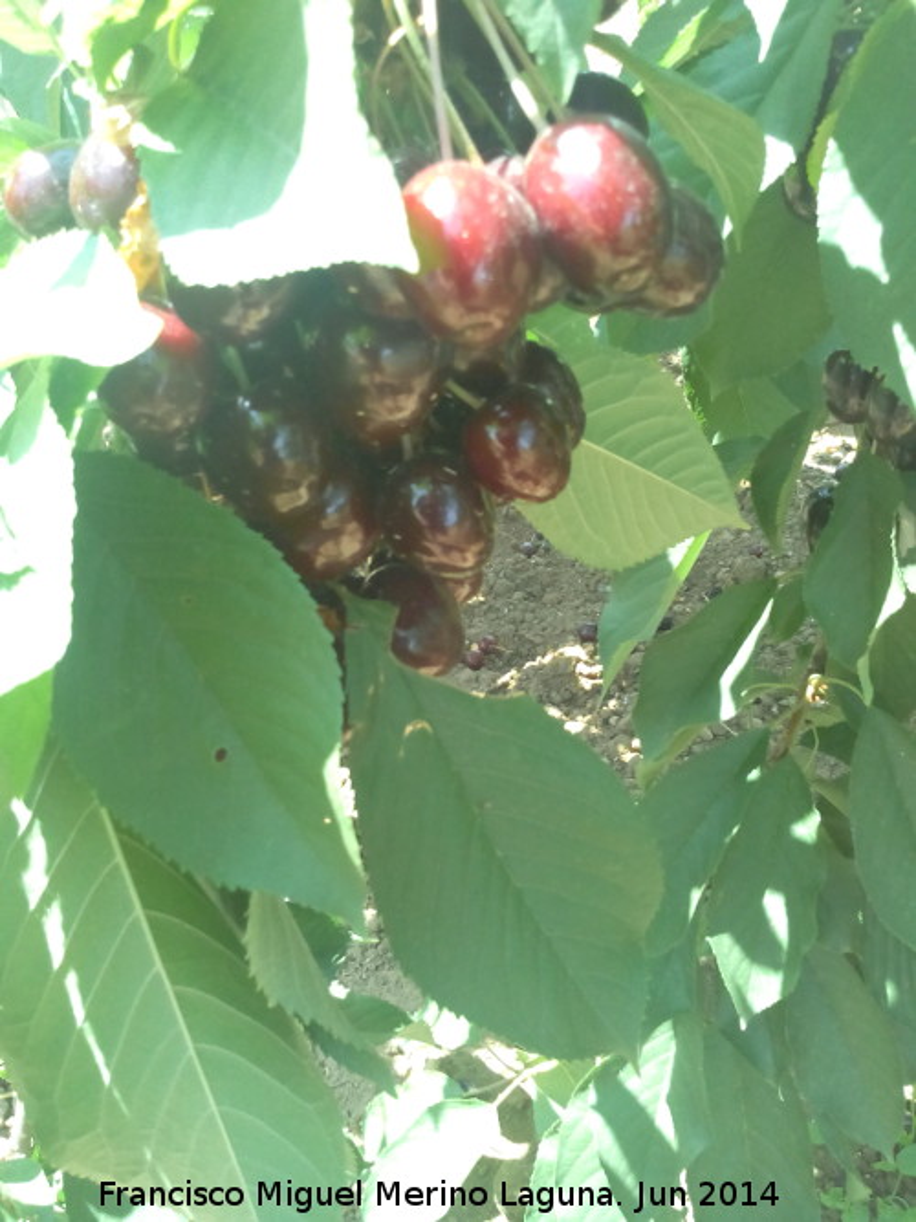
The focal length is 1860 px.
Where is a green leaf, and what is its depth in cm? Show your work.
Position in the image: (202, 689)
Edges: (99, 455), (301, 902)
Span in the image = sqrt((301 - 99)^2 + (902 - 455)^2) = 491 px
Real span ≈ 7.0 cm
Distance = focal length * real span / span in the image = 1860 * 7.0 / 491 = 26.5 cm
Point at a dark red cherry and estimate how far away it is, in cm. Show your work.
Position in the image: (469, 253)
Edges: (457, 162), (484, 347)
Span in the image = sqrt((484 - 457)^2 + (347 - 162)^2) = 187 px
Real span ≈ 2.5 cm
Distance = focal length * real span / span in the image = 1860 * 2.5 / 187 = 24.9 cm
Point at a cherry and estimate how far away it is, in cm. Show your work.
Position in the image: (599, 206)
Edges: (574, 120), (623, 292)
Span in the image = sqrt((623 - 574)^2 + (292 - 120)^2) = 179 px
Real span ≈ 2.4 cm
Distance = focal length * real span / span in the image = 1860 * 2.4 / 179 = 24.9 cm
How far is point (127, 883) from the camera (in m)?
0.29
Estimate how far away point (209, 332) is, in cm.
26.6
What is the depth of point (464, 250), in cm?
24.3
